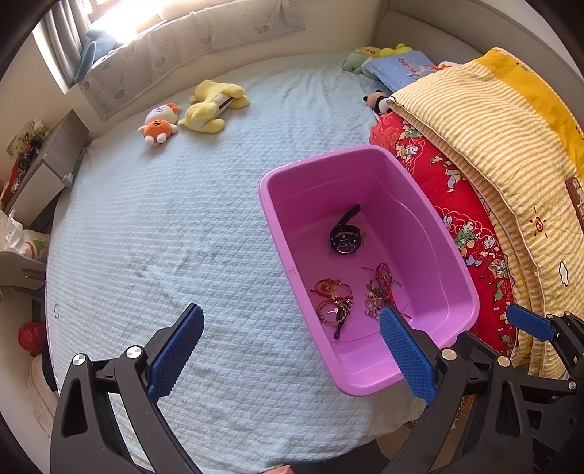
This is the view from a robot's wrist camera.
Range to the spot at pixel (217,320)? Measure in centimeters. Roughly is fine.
43 centimeters.

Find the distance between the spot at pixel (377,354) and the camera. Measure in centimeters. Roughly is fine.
38 centimeters.

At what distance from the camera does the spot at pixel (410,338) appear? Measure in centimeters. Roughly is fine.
8 centimeters.

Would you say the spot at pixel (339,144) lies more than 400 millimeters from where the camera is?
Yep.

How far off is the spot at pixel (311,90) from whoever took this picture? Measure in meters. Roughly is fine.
0.74 meters.

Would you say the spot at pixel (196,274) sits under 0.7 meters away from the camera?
Yep.

